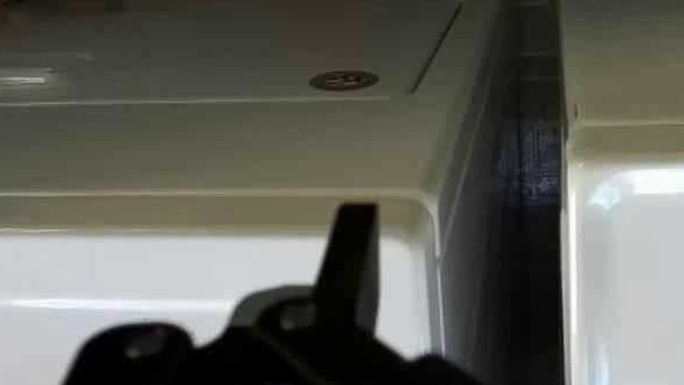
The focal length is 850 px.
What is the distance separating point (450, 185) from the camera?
0.41 meters

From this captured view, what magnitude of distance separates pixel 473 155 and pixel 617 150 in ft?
0.51

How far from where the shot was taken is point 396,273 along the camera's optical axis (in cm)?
37.0

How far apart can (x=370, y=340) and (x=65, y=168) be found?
37.1 cm

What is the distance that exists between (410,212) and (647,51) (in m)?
0.18

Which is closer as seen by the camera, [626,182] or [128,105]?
[626,182]

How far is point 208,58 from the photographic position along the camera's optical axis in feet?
2.07

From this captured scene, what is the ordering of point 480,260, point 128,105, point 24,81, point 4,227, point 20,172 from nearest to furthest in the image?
1. point 4,227
2. point 20,172
3. point 480,260
4. point 128,105
5. point 24,81

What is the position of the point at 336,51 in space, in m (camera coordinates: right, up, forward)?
(-0.003, 0.103, 0.617)

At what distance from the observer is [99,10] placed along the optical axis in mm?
836

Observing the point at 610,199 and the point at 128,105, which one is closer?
the point at 610,199

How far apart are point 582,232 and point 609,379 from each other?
7.6 centimetres

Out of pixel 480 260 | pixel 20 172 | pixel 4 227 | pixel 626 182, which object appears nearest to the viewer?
pixel 626 182

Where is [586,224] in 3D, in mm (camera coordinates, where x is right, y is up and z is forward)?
(100, -13, 339)

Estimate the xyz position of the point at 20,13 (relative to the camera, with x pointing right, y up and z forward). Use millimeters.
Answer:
(-309, 175, 857)

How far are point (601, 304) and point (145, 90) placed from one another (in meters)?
0.34

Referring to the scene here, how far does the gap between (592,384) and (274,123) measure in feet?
0.74

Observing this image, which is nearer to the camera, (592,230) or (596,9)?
(592,230)

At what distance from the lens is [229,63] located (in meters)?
0.61

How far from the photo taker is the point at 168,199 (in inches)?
16.06

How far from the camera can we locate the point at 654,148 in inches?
13.10

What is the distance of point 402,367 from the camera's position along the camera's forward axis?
9.9 centimetres

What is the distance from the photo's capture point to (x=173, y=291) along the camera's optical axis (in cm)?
39.9
